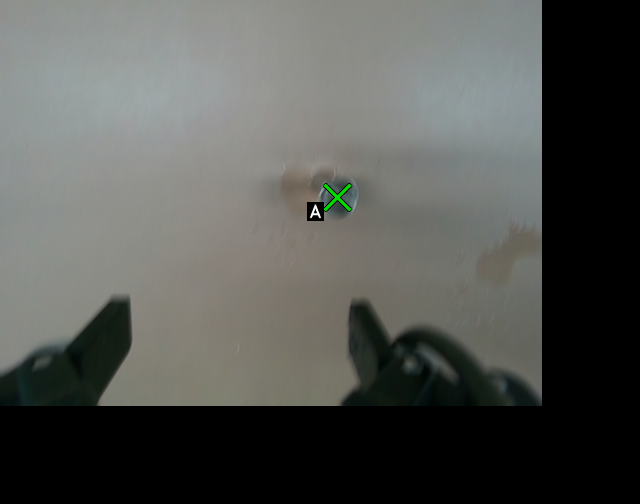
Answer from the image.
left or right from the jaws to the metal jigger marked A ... right
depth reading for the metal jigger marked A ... 47.1 centimetres
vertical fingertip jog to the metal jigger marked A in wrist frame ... up 1.3 centimetres
